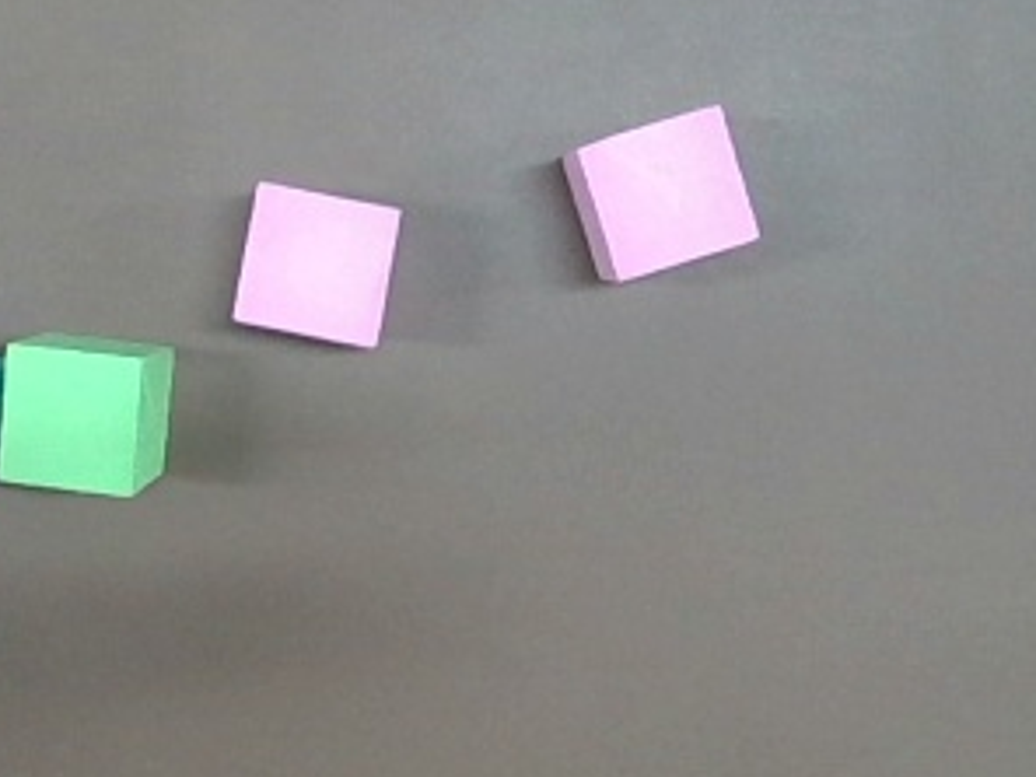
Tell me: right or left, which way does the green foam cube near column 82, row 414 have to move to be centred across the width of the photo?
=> Right
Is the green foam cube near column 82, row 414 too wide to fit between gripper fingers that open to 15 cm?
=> No
